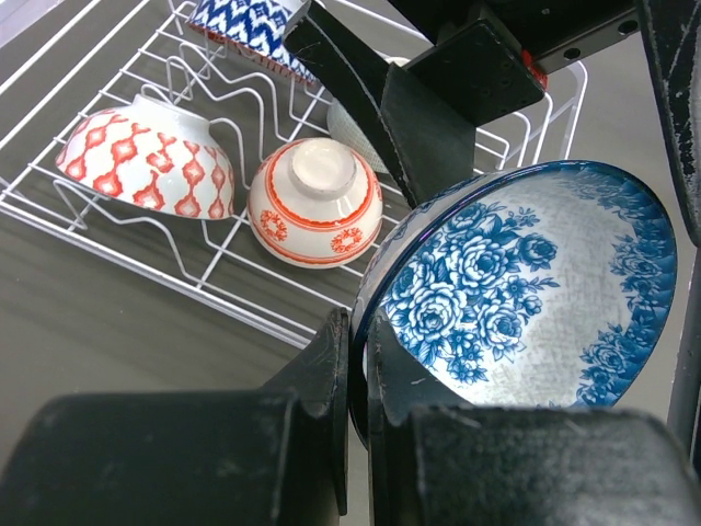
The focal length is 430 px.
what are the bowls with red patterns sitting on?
they're sitting on a white wire dish rack.
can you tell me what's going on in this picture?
a gripper is holding a blue floral bowl near a white wire rack with several patterned bowls on it, all on a grey surface.
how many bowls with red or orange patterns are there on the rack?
there are two of them.
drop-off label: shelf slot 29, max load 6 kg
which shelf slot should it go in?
it should go in shelf slot 29.
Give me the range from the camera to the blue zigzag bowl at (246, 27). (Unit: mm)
Close to 313 mm.
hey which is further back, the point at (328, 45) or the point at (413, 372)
The more distant is the point at (328, 45).
